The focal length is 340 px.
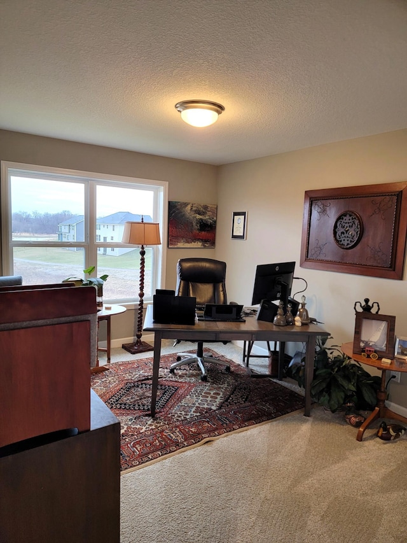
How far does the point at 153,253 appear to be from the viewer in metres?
4.74

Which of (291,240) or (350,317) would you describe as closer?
(350,317)

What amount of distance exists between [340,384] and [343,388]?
4cm

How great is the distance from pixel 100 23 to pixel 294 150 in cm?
275

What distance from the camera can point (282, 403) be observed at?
3059 mm

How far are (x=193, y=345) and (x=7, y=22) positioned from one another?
3807 millimetres

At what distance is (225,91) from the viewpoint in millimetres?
2279

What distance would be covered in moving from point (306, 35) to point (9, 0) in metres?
1.31

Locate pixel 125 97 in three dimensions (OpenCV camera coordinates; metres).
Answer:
(-0.56, -1.26, 2.42)

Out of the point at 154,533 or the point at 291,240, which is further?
the point at 291,240

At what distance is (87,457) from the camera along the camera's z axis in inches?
37.0

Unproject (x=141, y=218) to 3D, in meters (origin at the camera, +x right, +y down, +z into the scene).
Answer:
(-0.84, -0.71, 4.54)

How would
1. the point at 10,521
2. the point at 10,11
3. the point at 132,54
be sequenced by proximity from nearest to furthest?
the point at 10,521, the point at 10,11, the point at 132,54

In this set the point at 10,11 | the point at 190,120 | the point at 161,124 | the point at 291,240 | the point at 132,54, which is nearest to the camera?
the point at 10,11

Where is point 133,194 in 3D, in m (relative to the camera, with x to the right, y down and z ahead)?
(-0.93, -1.03, 4.49)

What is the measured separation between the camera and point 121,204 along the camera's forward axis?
4.40 meters

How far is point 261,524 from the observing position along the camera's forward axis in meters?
1.75

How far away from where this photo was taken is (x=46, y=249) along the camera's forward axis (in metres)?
3.91

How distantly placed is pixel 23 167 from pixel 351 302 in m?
3.66

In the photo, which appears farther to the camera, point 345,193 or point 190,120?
point 345,193

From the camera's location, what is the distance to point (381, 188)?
9.79 feet

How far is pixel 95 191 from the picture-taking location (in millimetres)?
4133

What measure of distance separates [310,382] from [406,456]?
0.79 m
